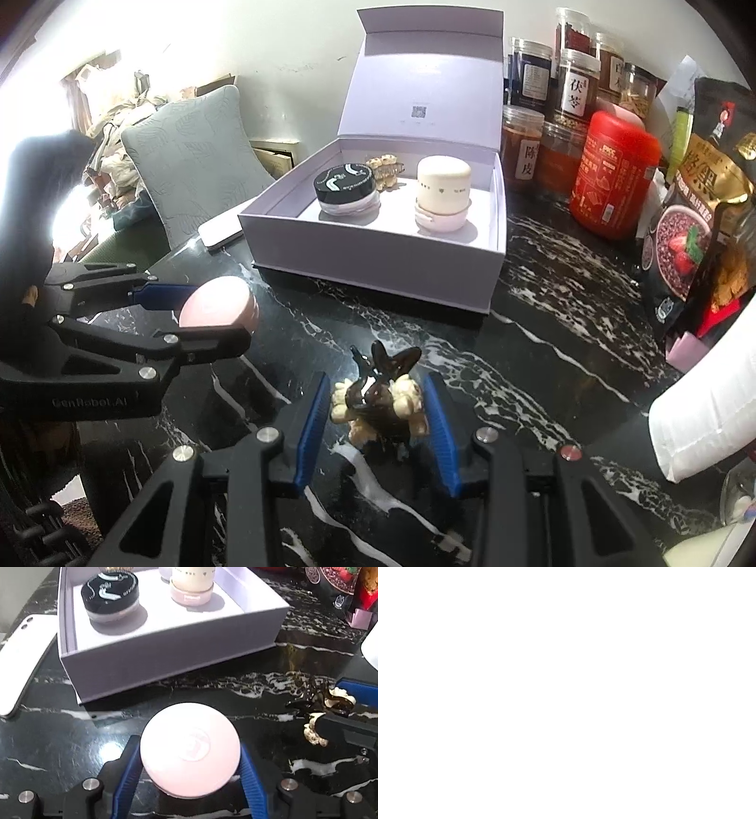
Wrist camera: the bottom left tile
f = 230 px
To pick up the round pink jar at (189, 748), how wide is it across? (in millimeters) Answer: about 49 millimeters
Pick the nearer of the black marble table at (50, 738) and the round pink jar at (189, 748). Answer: the round pink jar
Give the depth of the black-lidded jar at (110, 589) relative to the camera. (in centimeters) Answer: about 22.3 centimeters
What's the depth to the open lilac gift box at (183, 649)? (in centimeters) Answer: about 19.5 centimeters
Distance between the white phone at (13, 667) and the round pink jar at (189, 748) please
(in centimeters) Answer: about 21.8 centimeters
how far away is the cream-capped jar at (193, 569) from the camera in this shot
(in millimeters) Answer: about 240 millimeters
